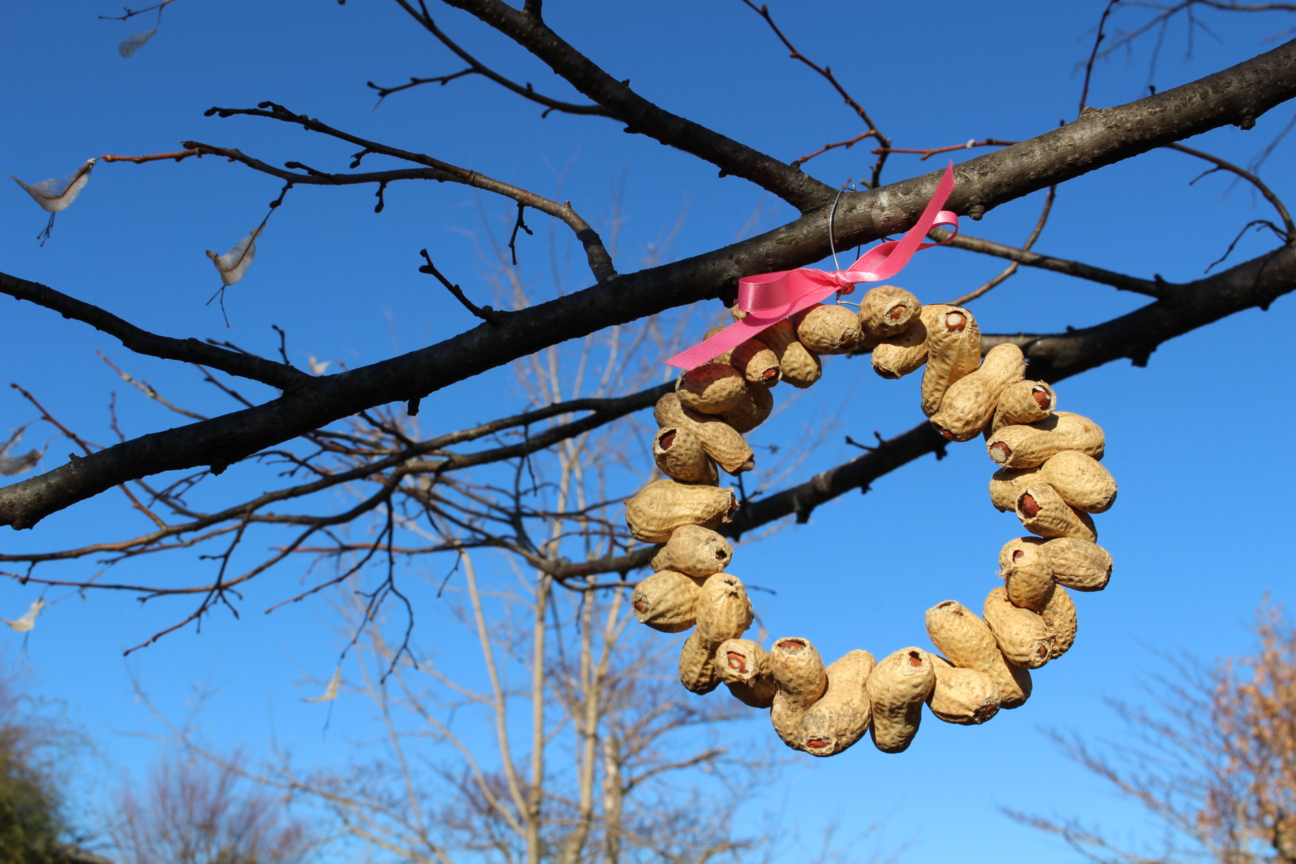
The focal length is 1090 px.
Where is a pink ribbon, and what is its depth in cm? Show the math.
Location: (819, 284)
Edges: (666, 362), (954, 214)
Apparent span = sqrt((954 - 666)**2 + (362 - 214)**2) = 324 px
Actual span ~ 11.4 cm
Depth = focal length * actual span / apparent span = 1090 * 11.4 / 324 = 38.4 cm
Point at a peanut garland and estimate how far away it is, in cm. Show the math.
Location: (960, 639)
Edges: (653, 561), (1112, 491)
Apparent span = sqrt((1112 - 653)**2 + (561 - 491)**2) = 464 px
Actual span ~ 15.2 cm
Depth = focal length * actual span / apparent span = 1090 * 15.2 / 464 = 35.7 cm
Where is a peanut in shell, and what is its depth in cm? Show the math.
Location: (1045, 439)
Edges: (986, 450), (1102, 430)
Apparent span = sqrt((1102 - 986)**2 + (450 - 430)**2) = 118 px
Actual span ~ 3.9 cm
Depth = focal length * actual span / apparent span = 1090 * 3.9 / 118 = 36.0 cm
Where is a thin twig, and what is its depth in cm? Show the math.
Location: (459, 293)
Edges: (419, 253), (499, 323)
Apparent span = sqrt((499 - 419)**2 + (323 - 253)**2) = 106 px
Actual span ~ 3.9 cm
Depth = focal length * actual span / apparent span = 1090 * 3.9 / 106 = 40.1 cm
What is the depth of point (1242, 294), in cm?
56.4
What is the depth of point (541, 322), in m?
0.402
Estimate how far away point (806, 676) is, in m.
0.338
